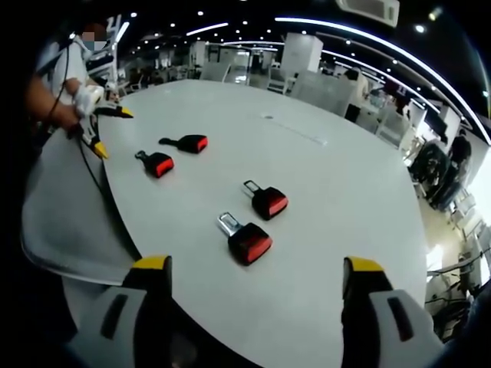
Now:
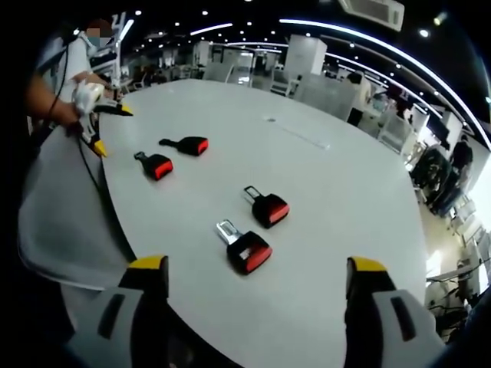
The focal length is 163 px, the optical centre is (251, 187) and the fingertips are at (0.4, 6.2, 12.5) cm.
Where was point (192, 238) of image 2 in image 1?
[194, 231]
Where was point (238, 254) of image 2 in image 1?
[239, 246]
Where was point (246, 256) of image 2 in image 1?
[247, 247]
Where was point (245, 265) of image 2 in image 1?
[246, 256]
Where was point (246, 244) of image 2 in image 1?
[247, 236]
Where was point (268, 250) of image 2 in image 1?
[268, 241]
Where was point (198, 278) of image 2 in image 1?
[200, 271]
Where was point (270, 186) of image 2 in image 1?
[269, 180]
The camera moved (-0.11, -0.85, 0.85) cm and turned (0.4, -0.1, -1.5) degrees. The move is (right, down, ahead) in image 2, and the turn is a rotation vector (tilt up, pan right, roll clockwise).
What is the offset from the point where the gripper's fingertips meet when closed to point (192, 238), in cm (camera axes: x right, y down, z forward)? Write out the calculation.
In image 1: (194, 231)
Lens distortion: small
Without the rotation = (194, 231) rotated by (-0.4, 0.1, 1.5) degrees = (193, 231)
Shift in y = 231 - 238 = -7 px, too small to triangulate
Depth by eye ≈ 22.7 cm
Right of the camera ≈ -8.8 cm
Down from the camera ≈ 7.6 cm
Offset = (right, down, depth) - fingertips = (-8.8, 7.6, 22.7) - (0.4, 6.2, 12.5) = (-9.2, 1.4, 10.2) cm
Would closing now pinch that exact spot? no
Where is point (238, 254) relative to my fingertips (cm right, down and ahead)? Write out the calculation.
In image 1: (239, 246)
Lens distortion: small
Without the rotation = (239, 246) rotated by (-0.4, 0.1, 1.5) degrees = (238, 247)
Shift in y = 247 - 254 = -7 px, too small to triangulate
Depth by eye ≈ 19.6 cm
Right of the camera ≈ -1.7 cm
Down from the camera ≈ 8.6 cm
Offset = (right, down, depth) - fingertips = (-1.7, 8.6, 19.6) - (0.4, 6.2, 12.5) = (-2.1, 2.4, 7.1) cm
Would closing now pinch that exact spot? no
